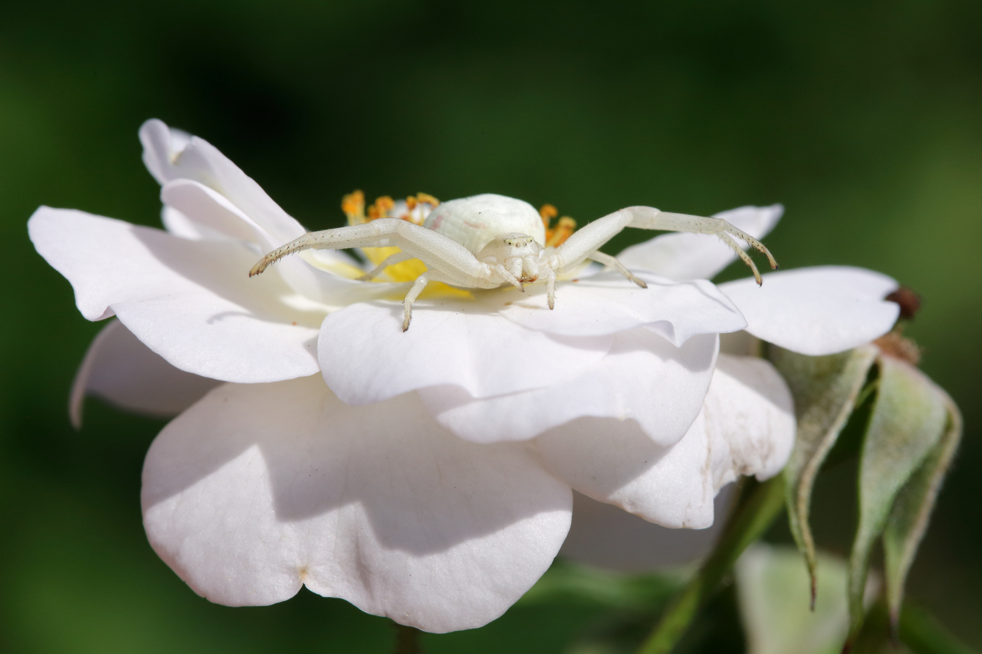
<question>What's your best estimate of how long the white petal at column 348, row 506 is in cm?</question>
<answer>2.1 cm</answer>
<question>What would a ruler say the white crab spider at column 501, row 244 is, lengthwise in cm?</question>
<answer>2.9 cm</answer>
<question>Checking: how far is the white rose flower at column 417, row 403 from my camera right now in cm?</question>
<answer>6.3 cm</answer>
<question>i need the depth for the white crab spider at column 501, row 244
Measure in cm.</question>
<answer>7.0 cm</answer>
